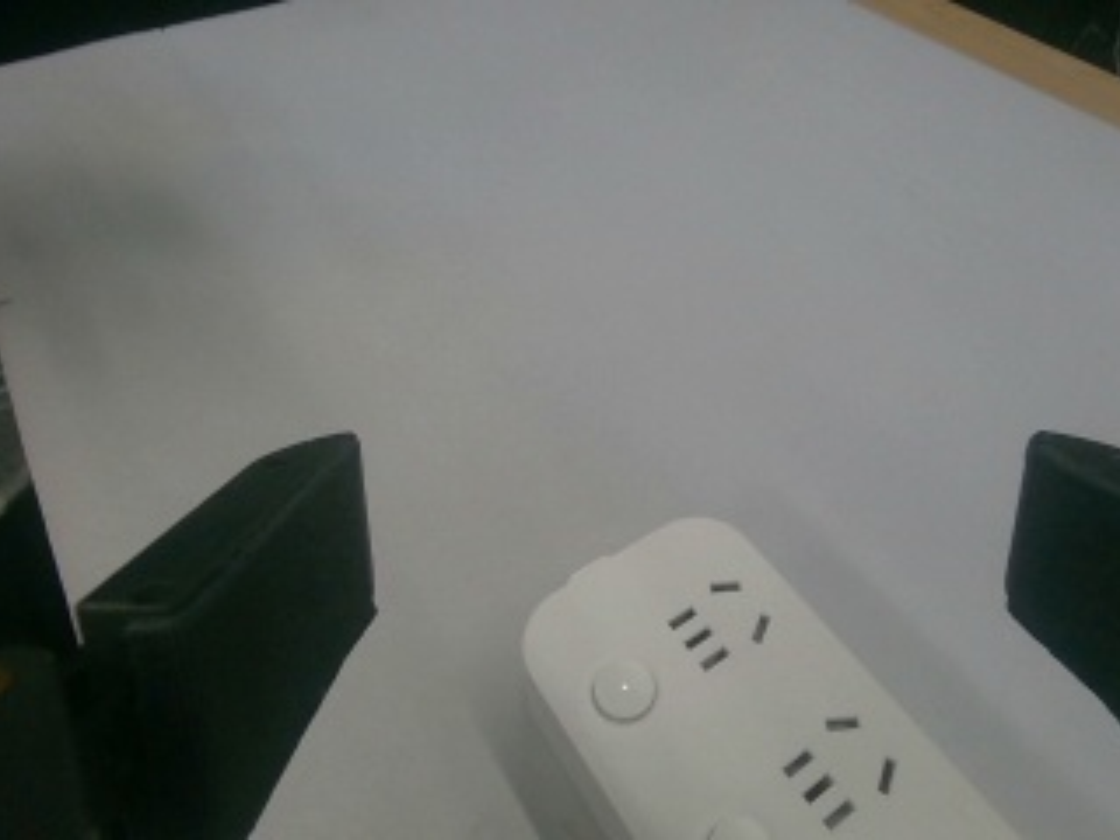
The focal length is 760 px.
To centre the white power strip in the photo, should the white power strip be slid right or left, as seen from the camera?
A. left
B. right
A
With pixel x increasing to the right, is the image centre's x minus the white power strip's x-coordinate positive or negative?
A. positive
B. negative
B
